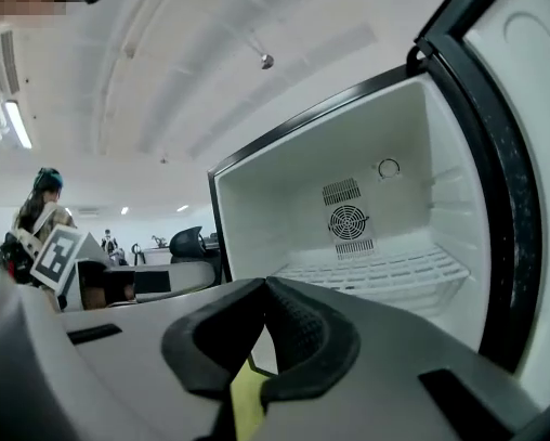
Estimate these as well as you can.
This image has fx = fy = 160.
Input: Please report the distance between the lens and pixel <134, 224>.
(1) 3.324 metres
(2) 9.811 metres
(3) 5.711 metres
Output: (1) 3.324 metres
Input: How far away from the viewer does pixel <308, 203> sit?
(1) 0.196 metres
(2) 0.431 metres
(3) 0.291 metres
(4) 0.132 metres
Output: (2) 0.431 metres
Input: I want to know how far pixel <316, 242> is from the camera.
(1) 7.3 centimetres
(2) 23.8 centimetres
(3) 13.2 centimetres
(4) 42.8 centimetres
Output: (4) 42.8 centimetres
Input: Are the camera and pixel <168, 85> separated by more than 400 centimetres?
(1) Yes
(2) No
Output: (2) No
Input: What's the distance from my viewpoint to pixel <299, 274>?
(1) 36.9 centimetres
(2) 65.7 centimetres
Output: (1) 36.9 centimetres
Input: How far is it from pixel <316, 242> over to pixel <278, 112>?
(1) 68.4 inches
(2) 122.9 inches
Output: (2) 122.9 inches
